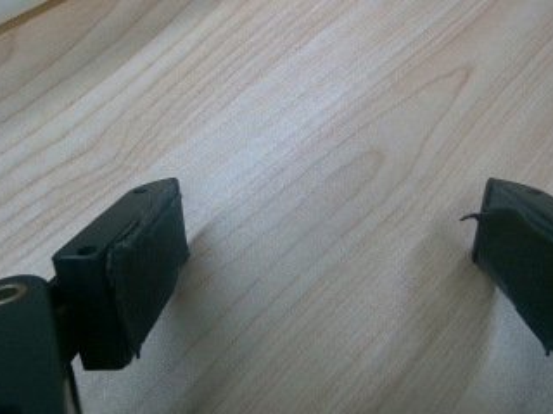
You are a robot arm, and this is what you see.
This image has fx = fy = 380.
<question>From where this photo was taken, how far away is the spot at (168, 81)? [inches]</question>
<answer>5.1 inches</answer>
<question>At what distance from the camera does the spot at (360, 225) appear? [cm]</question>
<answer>10.4 centimetres</answer>
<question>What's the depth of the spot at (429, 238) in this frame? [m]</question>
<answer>0.101 metres</answer>
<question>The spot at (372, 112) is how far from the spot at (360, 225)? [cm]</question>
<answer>4.0 centimetres</answer>
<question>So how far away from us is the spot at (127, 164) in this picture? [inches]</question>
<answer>4.6 inches</answer>
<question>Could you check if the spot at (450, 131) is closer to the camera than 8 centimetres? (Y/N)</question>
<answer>N</answer>
